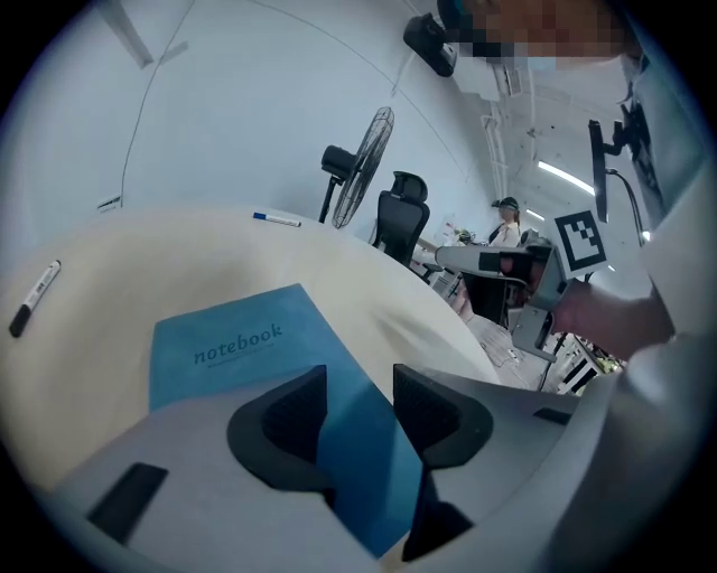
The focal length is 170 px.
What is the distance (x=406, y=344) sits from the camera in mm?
218

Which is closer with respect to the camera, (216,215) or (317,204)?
(216,215)

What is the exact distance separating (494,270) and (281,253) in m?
0.34

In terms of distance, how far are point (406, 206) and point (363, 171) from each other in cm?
44.4

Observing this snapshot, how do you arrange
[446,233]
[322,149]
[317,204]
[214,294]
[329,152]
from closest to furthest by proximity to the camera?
[214,294]
[329,152]
[322,149]
[317,204]
[446,233]

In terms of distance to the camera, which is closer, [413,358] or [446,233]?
[413,358]

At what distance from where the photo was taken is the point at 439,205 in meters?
2.83

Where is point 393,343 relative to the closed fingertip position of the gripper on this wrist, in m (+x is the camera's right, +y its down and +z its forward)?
(0.037, 0.026, 0.103)

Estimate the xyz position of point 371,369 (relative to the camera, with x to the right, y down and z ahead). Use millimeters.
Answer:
(12, 91, 164)

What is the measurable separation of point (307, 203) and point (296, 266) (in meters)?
1.38

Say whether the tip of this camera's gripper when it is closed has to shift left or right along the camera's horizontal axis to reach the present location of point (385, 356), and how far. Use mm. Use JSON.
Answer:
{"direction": "right", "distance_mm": 23}

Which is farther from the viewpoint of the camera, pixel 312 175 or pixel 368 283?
pixel 312 175

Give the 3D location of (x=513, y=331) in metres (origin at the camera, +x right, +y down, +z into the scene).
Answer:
(0.168, 0.054, 0.143)

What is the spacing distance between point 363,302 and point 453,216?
12.598 feet

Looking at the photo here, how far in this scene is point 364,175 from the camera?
2.526ft

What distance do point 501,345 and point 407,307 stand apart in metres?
3.13

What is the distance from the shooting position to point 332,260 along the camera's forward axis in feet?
1.23

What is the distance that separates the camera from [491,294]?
0.619 ft

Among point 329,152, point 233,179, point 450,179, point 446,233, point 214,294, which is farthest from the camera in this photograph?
point 446,233

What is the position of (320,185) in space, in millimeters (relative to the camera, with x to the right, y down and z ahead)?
(-354, -894, 1393)

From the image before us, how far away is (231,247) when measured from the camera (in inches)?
10.37

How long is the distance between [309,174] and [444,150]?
220.1 centimetres

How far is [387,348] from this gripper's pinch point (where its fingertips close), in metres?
0.10

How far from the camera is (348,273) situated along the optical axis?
1.139 ft

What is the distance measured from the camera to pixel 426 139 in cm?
174.8

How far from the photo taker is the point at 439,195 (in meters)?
2.65

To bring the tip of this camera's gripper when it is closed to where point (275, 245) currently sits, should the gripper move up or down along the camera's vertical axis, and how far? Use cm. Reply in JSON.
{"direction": "up", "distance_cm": 13.4}
